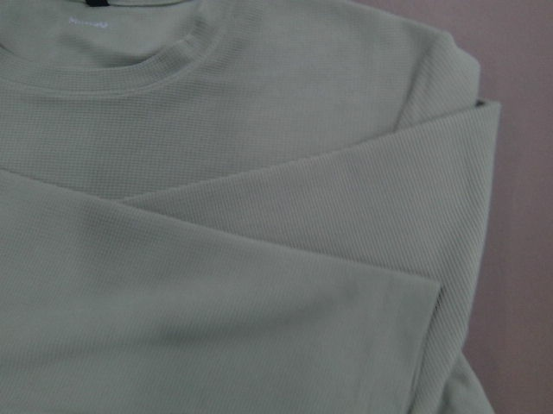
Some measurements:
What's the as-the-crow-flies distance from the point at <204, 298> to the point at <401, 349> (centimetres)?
11.5 centimetres
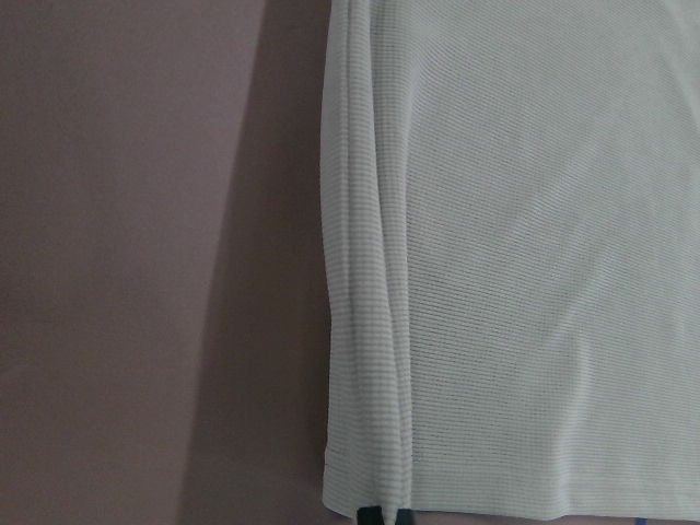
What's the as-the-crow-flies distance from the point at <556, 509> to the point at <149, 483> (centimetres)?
19.6 centimetres
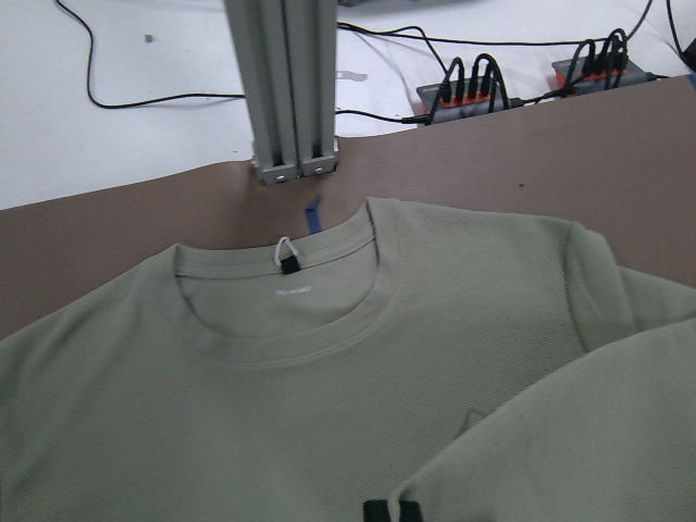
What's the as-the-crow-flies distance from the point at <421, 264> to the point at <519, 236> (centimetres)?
8.8 centimetres
